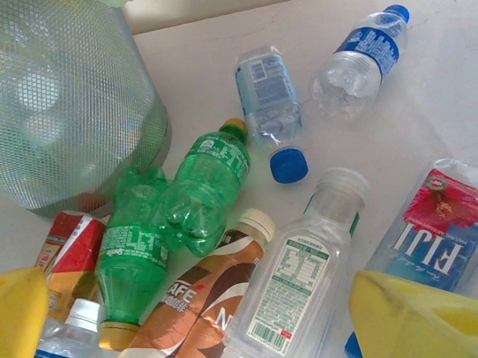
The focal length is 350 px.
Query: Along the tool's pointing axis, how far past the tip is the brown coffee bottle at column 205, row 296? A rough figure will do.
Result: 11 centimeters
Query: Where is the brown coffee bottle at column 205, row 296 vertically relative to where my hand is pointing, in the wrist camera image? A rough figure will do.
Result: down by 12 centimeters
